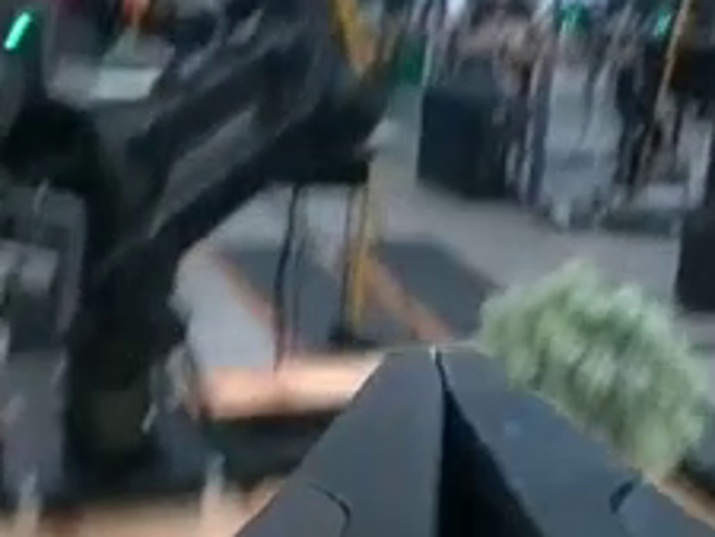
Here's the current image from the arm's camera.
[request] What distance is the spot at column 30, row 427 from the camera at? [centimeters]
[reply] ~63.2 cm.
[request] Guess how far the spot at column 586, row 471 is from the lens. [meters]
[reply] ~0.075 m.
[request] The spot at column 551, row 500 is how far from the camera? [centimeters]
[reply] ~7.2 cm.
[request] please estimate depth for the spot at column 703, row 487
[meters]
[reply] ~0.682 m.
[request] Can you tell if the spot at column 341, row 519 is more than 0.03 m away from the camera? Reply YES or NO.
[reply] YES.
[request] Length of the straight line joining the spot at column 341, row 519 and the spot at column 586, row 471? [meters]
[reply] ~0.019 m.
